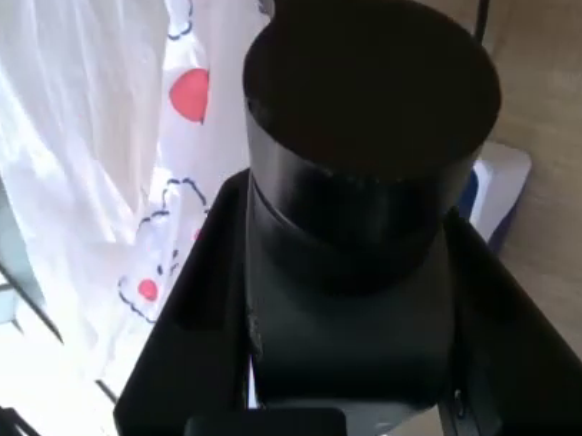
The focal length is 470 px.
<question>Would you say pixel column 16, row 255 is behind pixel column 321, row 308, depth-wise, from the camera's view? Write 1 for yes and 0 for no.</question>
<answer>1</answer>
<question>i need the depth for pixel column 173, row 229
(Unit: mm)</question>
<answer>259 millimeters</answer>
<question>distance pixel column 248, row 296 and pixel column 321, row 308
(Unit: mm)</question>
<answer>13 millimeters</answer>
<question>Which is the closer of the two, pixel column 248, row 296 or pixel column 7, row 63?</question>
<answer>pixel column 248, row 296</answer>
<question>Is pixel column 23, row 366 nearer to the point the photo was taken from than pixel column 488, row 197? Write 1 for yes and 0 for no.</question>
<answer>0</answer>
